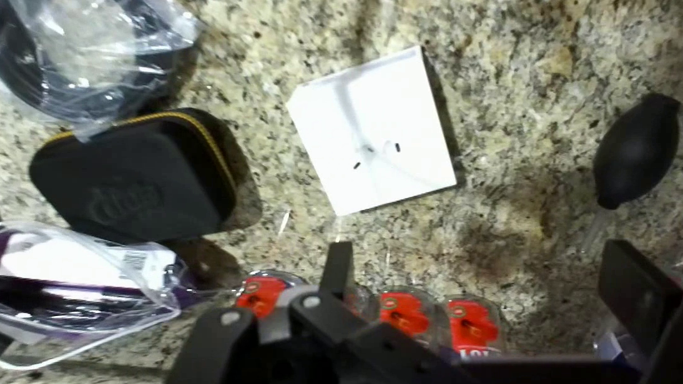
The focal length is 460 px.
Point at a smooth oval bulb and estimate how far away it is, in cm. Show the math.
Pixel: (636, 152)
Edges: (595, 153), (652, 189)
Size in pixels = √((652 - 595)² + (189 - 153)²) = 67 px
Actual size ≈ 5.0 cm
Distance = focal length · actual size / size in pixels = 460 · 5.0 / 67 = 34.3 cm
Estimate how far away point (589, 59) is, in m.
0.346
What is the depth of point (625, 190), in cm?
35.4
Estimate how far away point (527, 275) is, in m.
0.463
